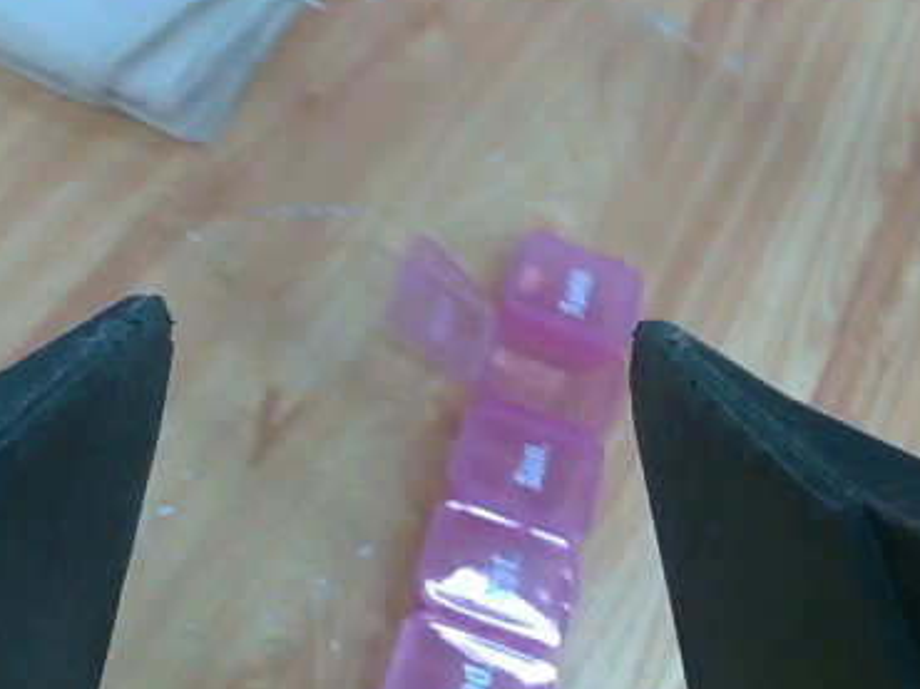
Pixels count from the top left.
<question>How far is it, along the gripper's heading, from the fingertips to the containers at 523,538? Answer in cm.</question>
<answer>1.5 centimeters</answer>
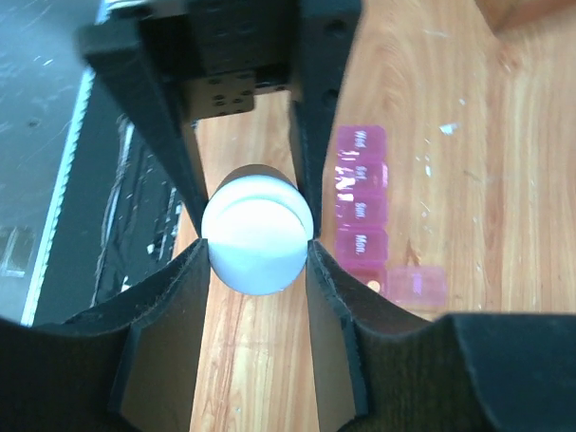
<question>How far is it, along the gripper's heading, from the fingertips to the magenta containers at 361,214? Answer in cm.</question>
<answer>9.9 centimeters</answer>
